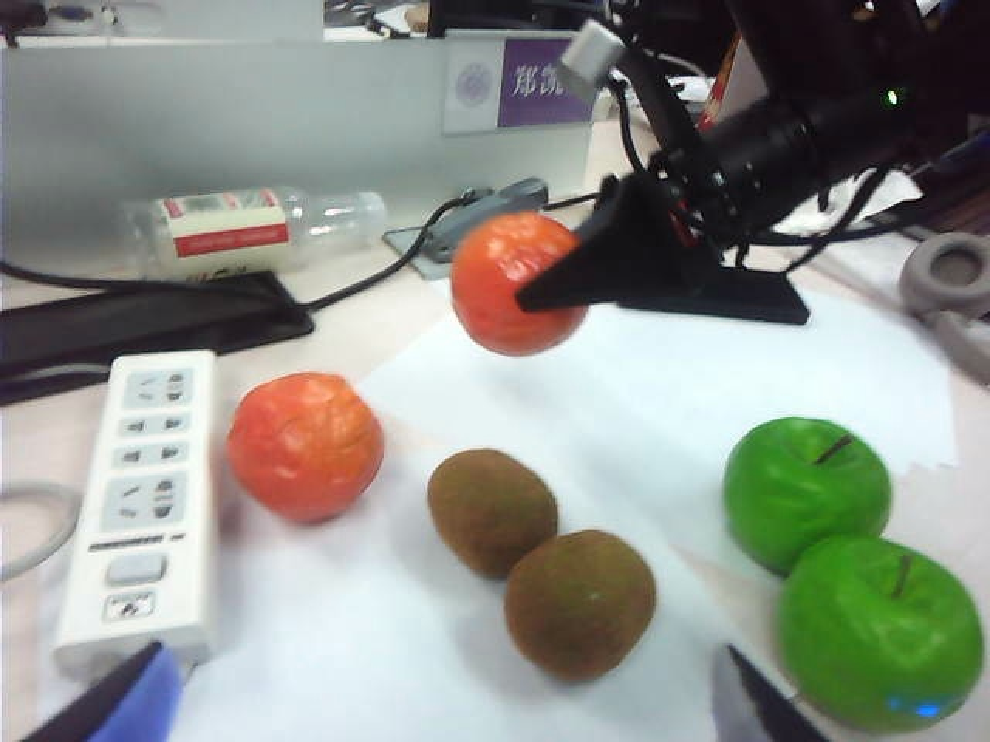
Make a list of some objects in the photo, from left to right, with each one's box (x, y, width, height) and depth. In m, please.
1. white power strip: [54, 351, 163, 329], 0.294 m
2. clear plastic bottle: [124, 186, 263, 95], 0.509 m
3. white paper sheet: [362, 292, 594, 288], 0.477 m
4. gray stapler: [422, 178, 126, 85], 0.607 m
5. brown kiwi: [428, 448, 130, 129], 0.327 m
6. purple white name card: [444, 36, 148, 98], 0.643 m
7. brown kiwi: [504, 530, 152, 150], 0.286 m
8. green apple: [724, 417, 167, 157], 0.344 m
9. green apple: [778, 536, 206, 197], 0.276 m
10. gray plastic ring: [899, 232, 91, 88], 0.628 m

